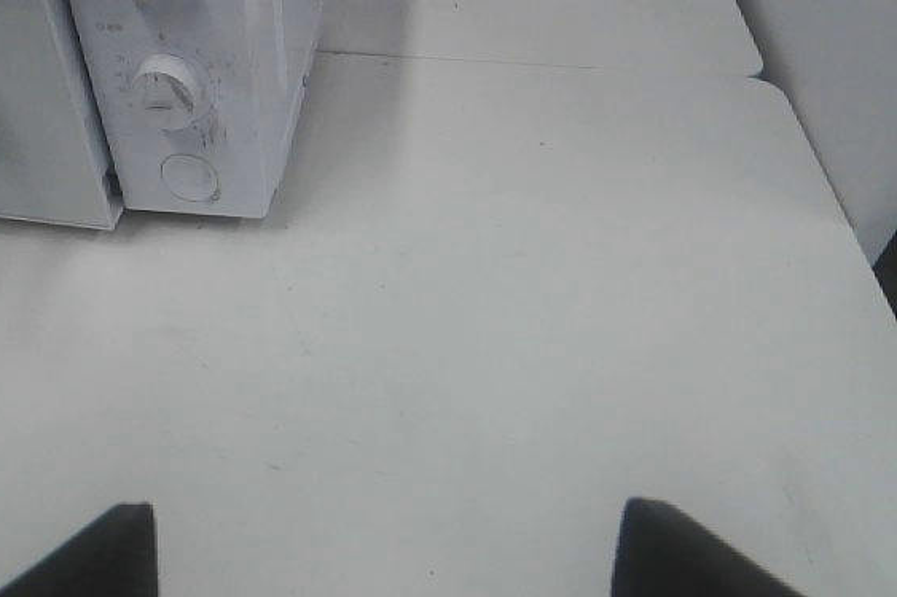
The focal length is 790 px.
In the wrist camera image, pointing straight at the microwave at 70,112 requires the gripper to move up.
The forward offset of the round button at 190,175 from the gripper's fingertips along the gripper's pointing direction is 40.4 cm.
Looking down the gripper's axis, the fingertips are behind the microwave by 39.2 cm.
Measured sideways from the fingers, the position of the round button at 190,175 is 11.3 cm to the left.
